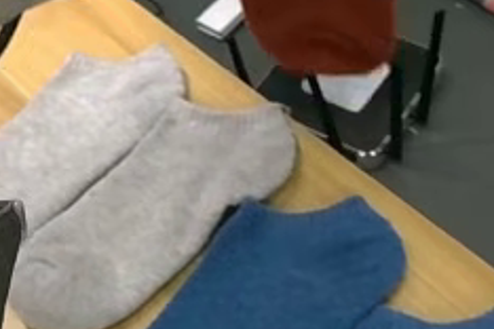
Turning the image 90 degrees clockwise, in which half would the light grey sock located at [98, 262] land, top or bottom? top
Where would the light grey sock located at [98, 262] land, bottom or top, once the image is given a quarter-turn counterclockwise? bottom
